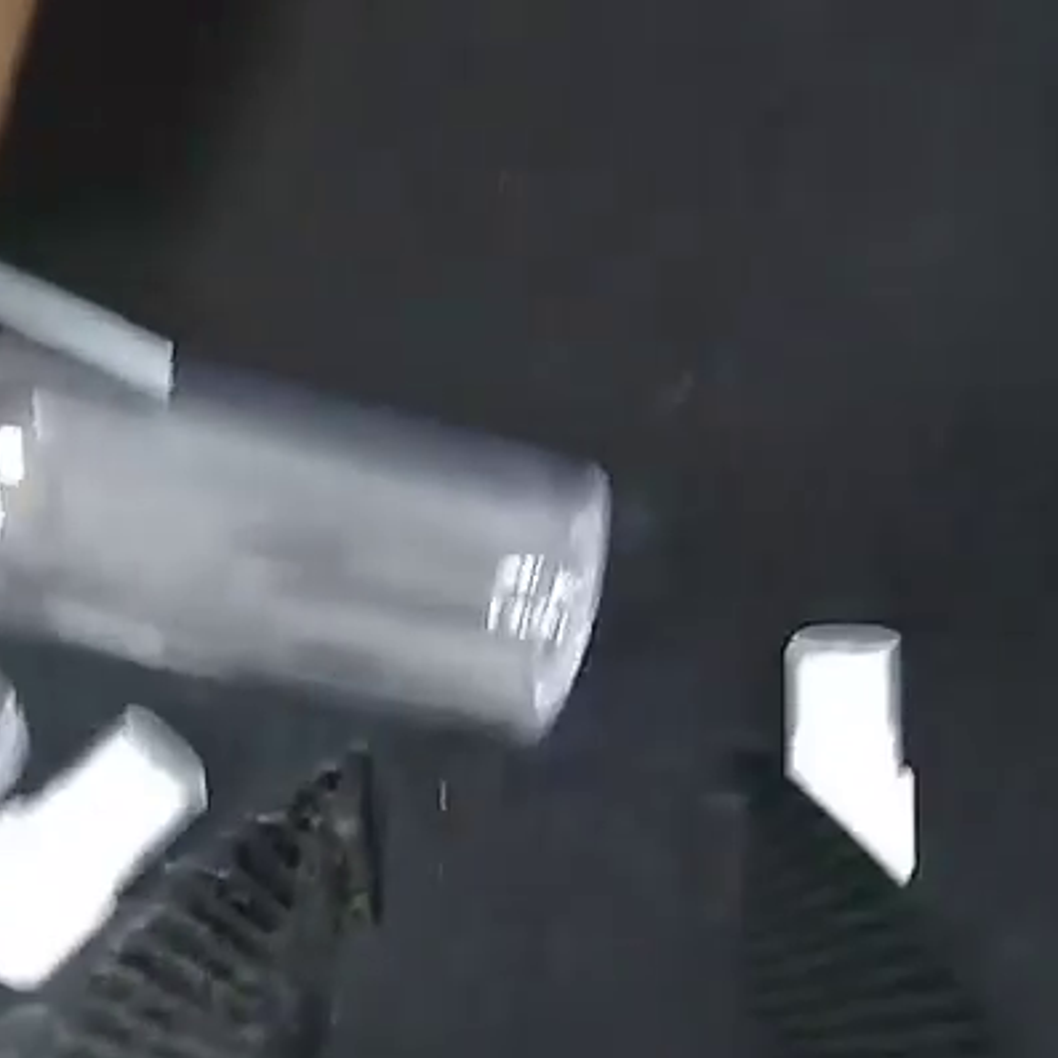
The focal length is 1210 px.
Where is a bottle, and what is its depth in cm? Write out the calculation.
Location: (251, 531)
Opposite edges: (169, 666), (225, 376)
Span in pixels = √((225 - 169)² + (666 - 376)²) = 295 px
Real span ≈ 4.9 cm
Distance = focal length × real span / span in pixels = 1210 × 4.9 / 295 = 20.1 cm
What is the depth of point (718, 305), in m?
0.206
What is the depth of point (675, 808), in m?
0.223
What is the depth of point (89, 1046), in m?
0.092
